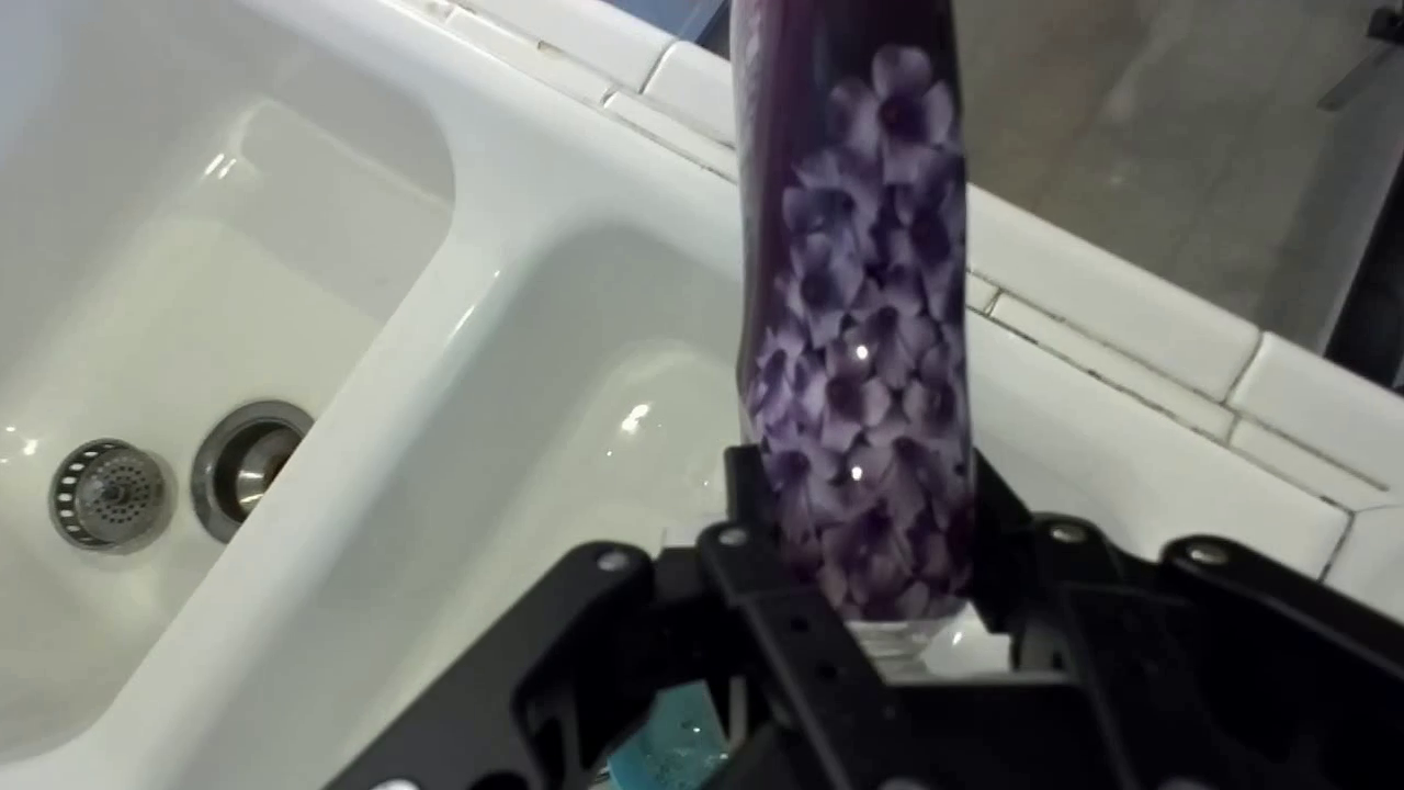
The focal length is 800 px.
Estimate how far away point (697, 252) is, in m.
0.404
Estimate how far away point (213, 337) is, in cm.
65.1
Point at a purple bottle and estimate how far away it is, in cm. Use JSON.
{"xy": [850, 365], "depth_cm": 14.5}
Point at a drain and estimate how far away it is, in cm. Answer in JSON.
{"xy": [250, 442], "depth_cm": 62.8}
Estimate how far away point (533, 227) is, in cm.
43.7
